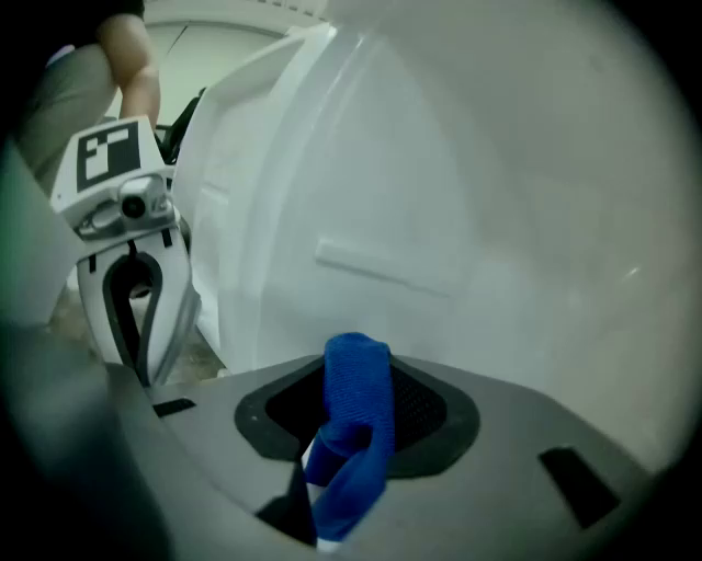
The spot at pixel (466, 214) is at a depth of 11.5 centimeters.
Between the blue cloth @ (357, 384) and the white cabinet @ (438, 218), the greater distance from the camera belongs to the white cabinet.
The estimated depth of the spot at pixel (500, 287) from the camera is 12.1 centimeters.
The spot at pixel (386, 376) sits 6.6 centimeters from the camera.
